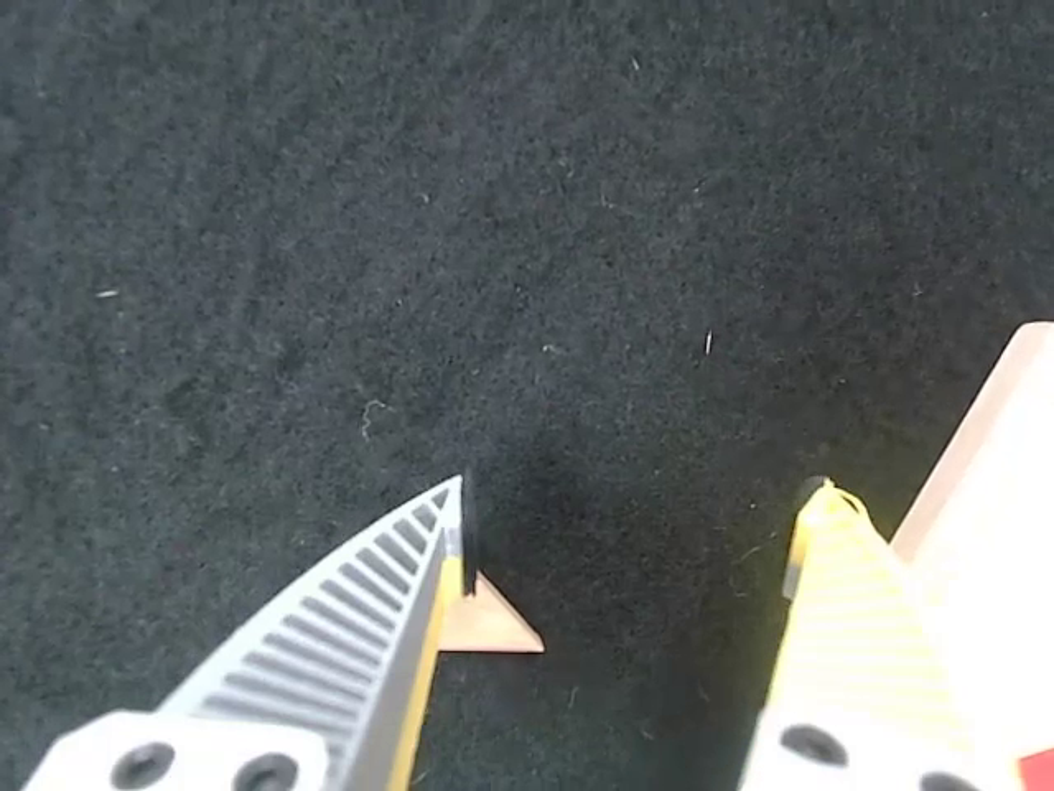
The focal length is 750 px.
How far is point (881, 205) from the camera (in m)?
0.150
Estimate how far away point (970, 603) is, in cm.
15.0
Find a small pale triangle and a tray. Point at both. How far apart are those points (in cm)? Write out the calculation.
Small pale triangle: at (489, 623), depth ≈ 14.5 cm
Tray: at (1005, 478), depth ≈ 15.2 cm
Difference across the image ≈ 10.8 cm
Depth difference = 15.2 − 14.5 = 0.7 cm
Total distance = √(difference across the image² + depth difference²) = √(10.8² + 0.7²) = 10.8 cm
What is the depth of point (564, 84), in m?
0.143
